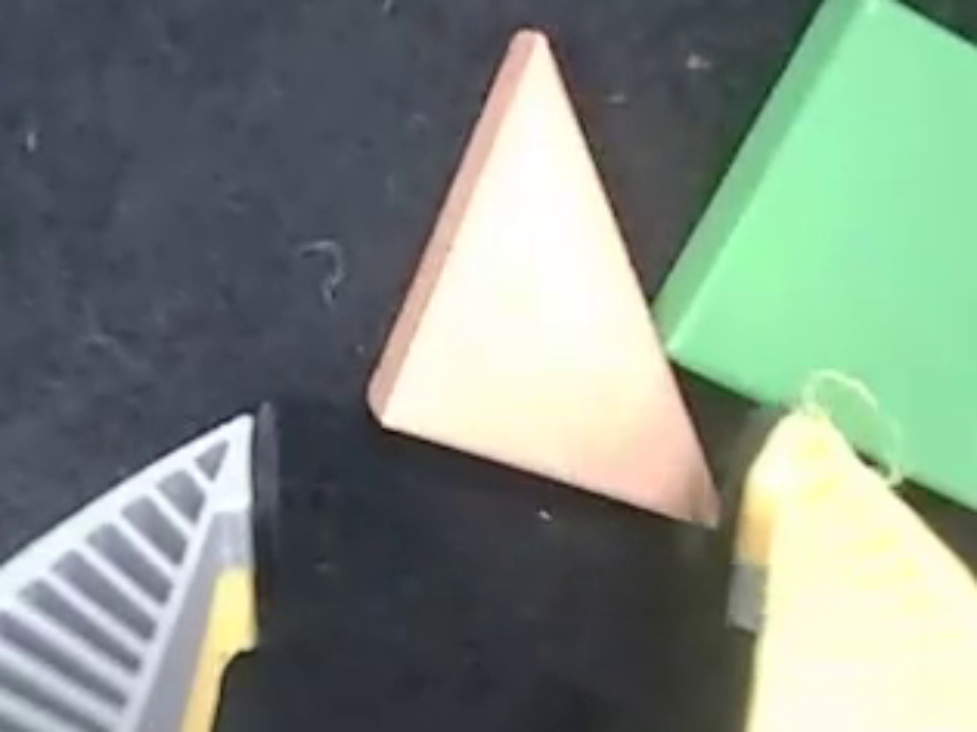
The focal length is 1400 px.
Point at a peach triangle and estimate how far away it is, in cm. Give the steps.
Pixel: (535, 302)
Edge pixels: (375, 367), (634, 270)
Span in the image = √((634 − 375)² + (367 − 270)²) = 277 px
Physical span ≈ 2.5 cm
Distance from the camera = focal length × physical span / span in the image = 1400 × 2.5 / 277 = 12.6 cm
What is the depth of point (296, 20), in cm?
12.3
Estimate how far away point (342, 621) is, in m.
0.133
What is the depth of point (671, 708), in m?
0.137
